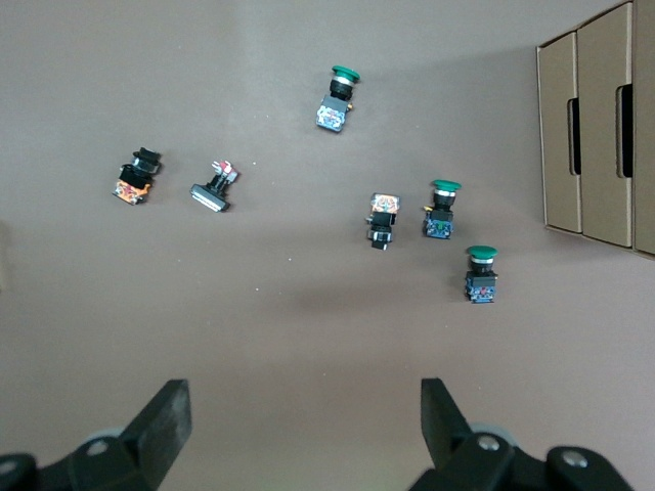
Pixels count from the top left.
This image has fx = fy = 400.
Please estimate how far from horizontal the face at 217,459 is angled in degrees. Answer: 0°
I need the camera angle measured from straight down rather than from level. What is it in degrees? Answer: 12°
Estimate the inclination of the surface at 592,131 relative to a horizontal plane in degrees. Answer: 89°
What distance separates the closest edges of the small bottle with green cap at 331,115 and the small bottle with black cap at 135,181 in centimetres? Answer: 21.7 centimetres
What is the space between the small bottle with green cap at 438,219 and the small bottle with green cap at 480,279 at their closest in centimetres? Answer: 3.8 centimetres
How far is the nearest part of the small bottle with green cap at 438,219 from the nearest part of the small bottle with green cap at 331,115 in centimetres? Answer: 14.5 centimetres
